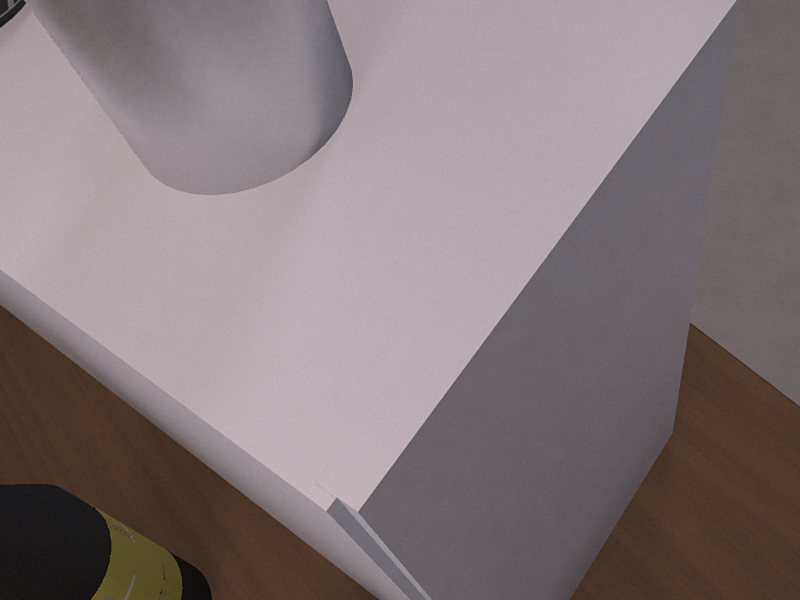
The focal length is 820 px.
[request] Please verify whether the lens is less than 10cm from the spot at pixel (51, 238). Write 1 for yes and 0 for no.
[reply] 0
[request] distance camera the spot at pixel (53, 591)
[centimetres]
[reply] 35cm.
[request] Any idea how far the spot at pixel (425, 380) is from the spot at pixel (117, 274)? [centimetres]
[reply] 9cm.
